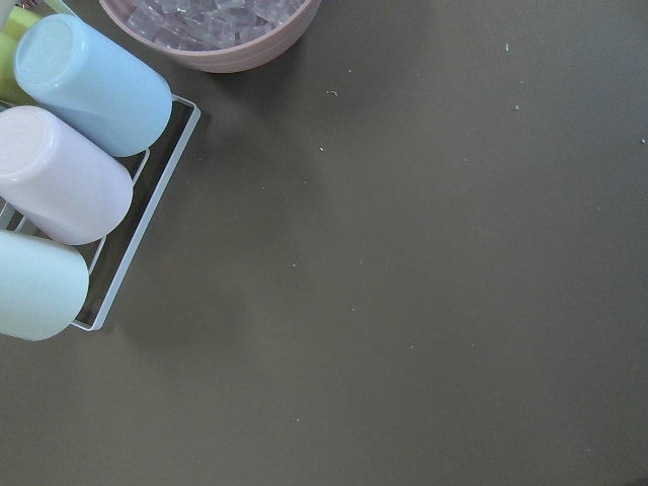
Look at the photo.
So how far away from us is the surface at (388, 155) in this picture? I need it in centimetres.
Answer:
Depth: 42.6 centimetres.
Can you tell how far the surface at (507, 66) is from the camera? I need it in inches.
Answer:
Around 16.9 inches.
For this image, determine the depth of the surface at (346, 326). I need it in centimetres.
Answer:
Maybe 41.0 centimetres.
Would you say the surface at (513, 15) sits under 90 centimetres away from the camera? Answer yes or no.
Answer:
yes
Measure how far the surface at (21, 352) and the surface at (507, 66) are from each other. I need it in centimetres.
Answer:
Approximately 51.3 centimetres.
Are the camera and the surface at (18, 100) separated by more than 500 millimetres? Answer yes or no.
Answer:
no
